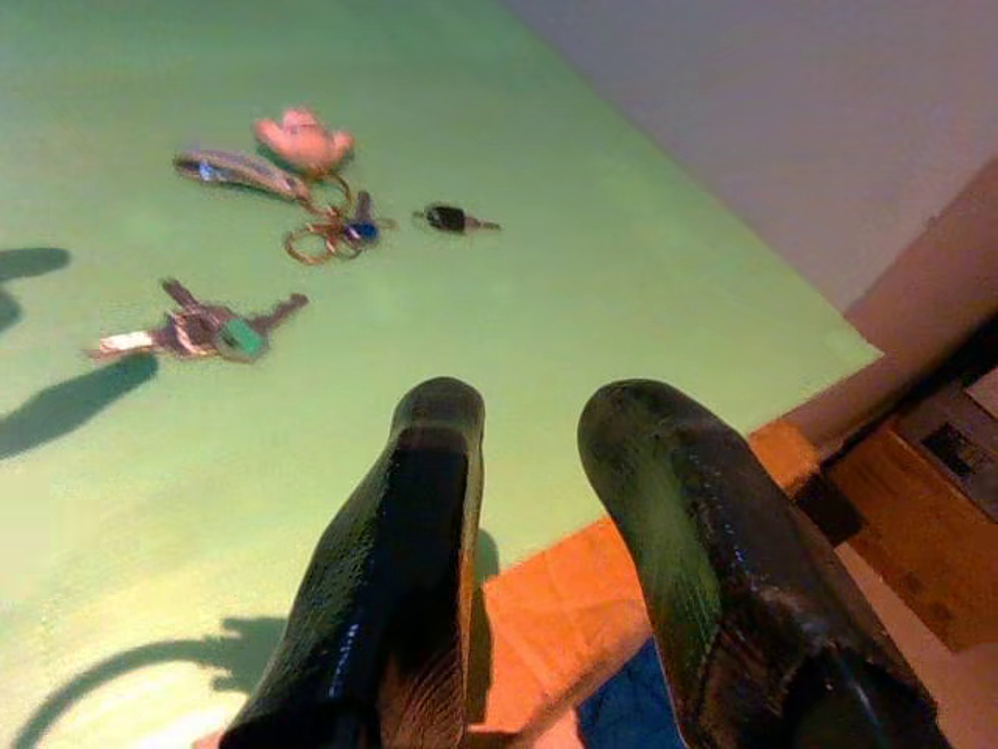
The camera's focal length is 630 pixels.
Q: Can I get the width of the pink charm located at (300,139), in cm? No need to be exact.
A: 4
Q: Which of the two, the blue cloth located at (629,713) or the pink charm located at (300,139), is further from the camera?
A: blue cloth
